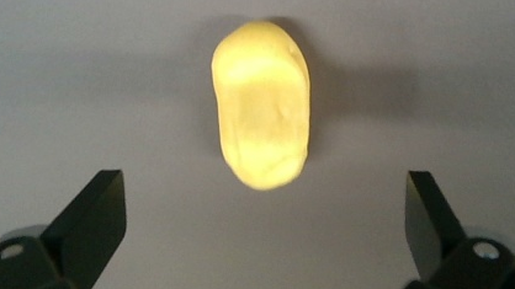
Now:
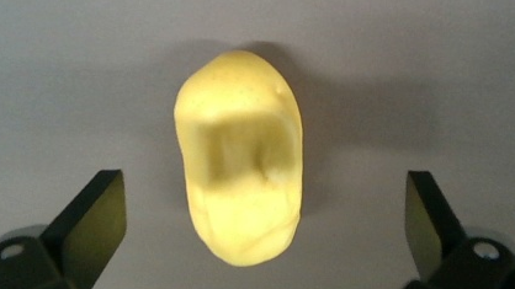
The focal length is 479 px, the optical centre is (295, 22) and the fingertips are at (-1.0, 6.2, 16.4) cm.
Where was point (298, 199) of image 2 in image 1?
[306, 135]
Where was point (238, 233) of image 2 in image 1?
[260, 158]
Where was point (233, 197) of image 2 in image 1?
[257, 129]
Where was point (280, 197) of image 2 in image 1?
[292, 131]
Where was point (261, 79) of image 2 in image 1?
[279, 40]
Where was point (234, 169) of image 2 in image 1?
[258, 108]
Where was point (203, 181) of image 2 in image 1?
[234, 116]
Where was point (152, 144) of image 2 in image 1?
[187, 99]
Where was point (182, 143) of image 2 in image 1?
[217, 89]
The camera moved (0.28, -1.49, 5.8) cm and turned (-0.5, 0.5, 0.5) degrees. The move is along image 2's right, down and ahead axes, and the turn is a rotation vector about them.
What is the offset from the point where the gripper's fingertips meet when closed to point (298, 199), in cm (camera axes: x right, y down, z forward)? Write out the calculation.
In image 1: (306, 135)
Lens distortion: small
With the camera's turn undone = (306, 135) rotated by (0.5, -0.5, -0.5) degrees = (303, 130)
Parallax in y = 130 − 199 = -69 px
Pixels from centre = 130 − 22 = 108 px
Depth = (focal length × move down − pixels from centre × move ahead) / parallax = (479 × (-1.49) − 108 × 5.8) / (-69) = (-713.71 − 626.4) / (-69) = -1340.11 / (-69) = 19.4 cm
Right of the camera = (x − centre x) × depth / focal length = (298 − 295) × 19.4 / 479 = 0.1 cm
Down from the camera = (y − centre y) × depth / focal length = (199 − 22) × 19.4 / 479 = 7.2 cm
From the fingertips = (right, down, depth) − fingertips = (0.1, 7.2, 19.4) − (-1.0, 6.2, 16.4) = (1.1, 1.0, 3.0) cm
Between the fingers? no
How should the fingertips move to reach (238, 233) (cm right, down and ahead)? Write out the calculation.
In image 1: (260, 158)
Lens distortion: small
With the camera's turn undone = (260, 158) rotated by (0.5, -0.5, -0.5) degrees = (257, 154)
Parallax in y = 154 − 233 = -79 px
Pixels from centre = 154 − 22 = 132 px
Depth = (focal length × move down − pixels from centre × move ahead) / parallax = (479 × (-1.49) − 132 × 5.8) / (-79) = (-713.71 − 765.6) / (-79) = -1479.31 / (-79) = 18.7 cm
Right of the camera = (x − centre x) × depth / focal length = (238 − 295) × 18.7 / 479 = -2.2 cm
Down from the camera = (y − centre y) × depth / focal length = (233 − 22) × 18.7 / 479 = 8.2 cm
From the fingertips = (right, down, depth) − fingertips = (-2.2, 8.2, 18.7) − (-1.0, 6.2, 16.4) = (-1.2, 2.0, 2.3) cm
Between the fingers? no
